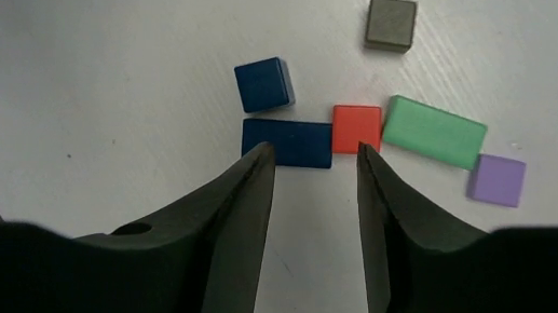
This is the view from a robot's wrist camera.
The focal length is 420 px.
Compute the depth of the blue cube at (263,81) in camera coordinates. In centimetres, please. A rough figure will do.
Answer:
26 cm.
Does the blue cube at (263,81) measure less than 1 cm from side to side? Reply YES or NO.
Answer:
NO.
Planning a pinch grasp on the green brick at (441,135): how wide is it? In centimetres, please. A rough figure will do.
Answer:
3 cm.
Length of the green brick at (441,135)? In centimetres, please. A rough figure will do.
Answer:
6 cm.
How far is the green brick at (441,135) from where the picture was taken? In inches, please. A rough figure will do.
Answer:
10 in.
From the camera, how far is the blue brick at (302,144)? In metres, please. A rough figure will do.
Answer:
0.28 m.
